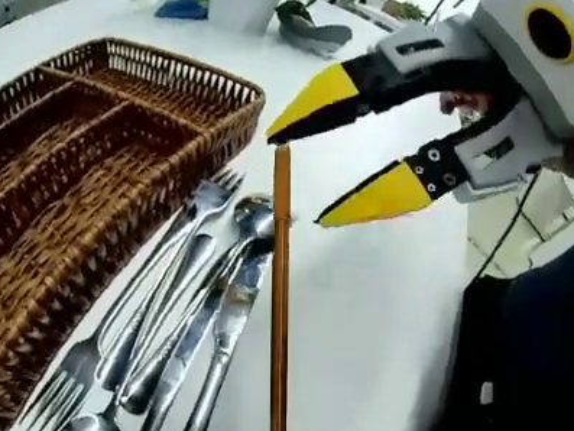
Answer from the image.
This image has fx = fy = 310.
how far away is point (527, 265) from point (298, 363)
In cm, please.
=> 250.8
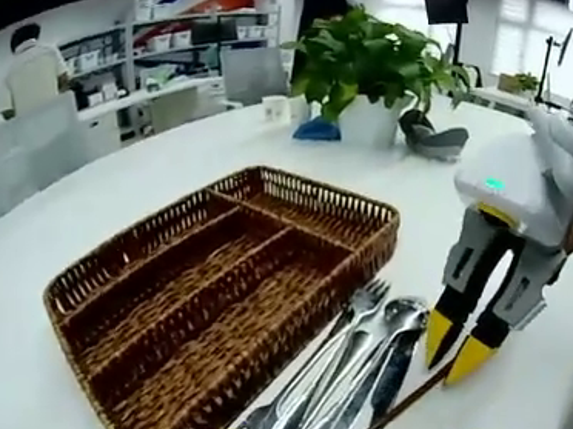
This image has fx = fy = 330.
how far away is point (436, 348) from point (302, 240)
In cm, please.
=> 17.4
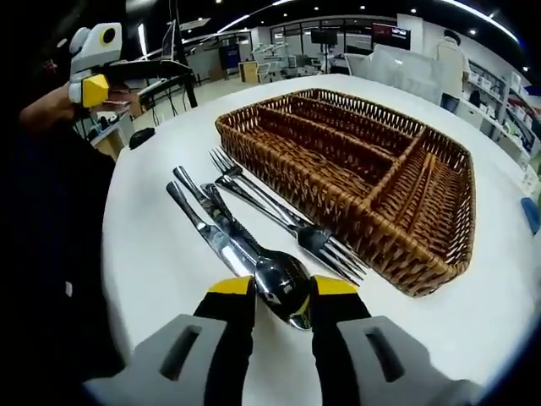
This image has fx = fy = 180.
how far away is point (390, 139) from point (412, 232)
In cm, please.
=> 13.9
